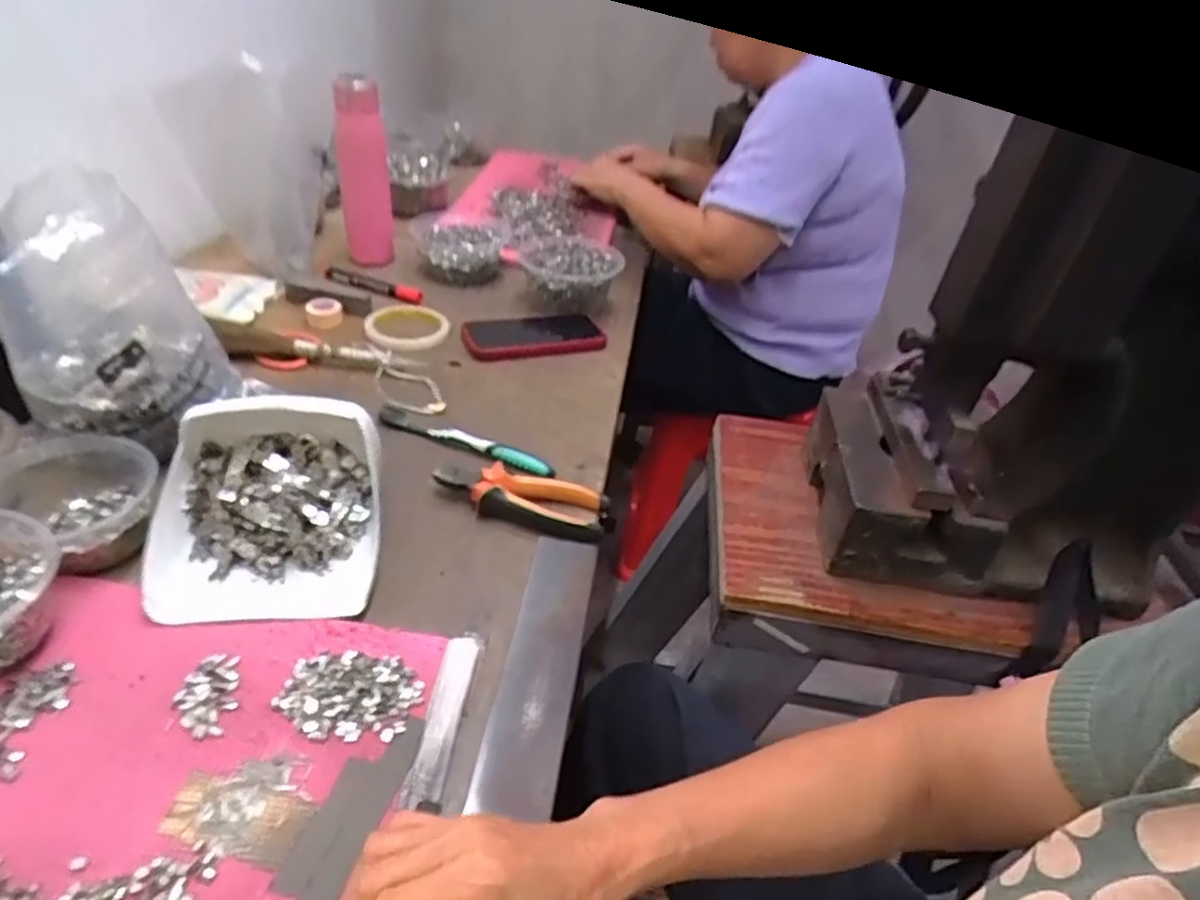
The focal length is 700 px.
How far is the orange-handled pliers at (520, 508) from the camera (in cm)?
60.4
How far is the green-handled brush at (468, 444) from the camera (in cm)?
66.3
